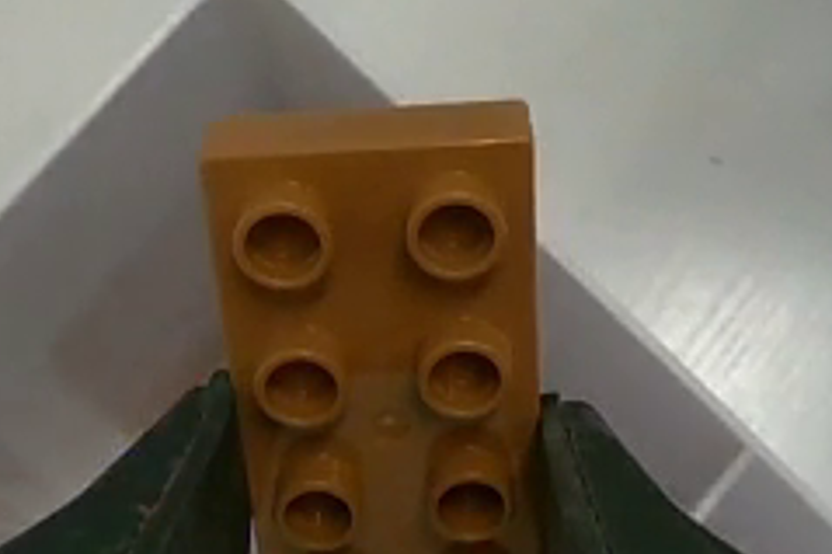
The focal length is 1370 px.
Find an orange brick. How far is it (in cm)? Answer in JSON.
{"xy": [370, 228], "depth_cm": 13.1}
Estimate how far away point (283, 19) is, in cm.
19.6
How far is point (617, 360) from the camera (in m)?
0.212
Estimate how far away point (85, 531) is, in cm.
10.4
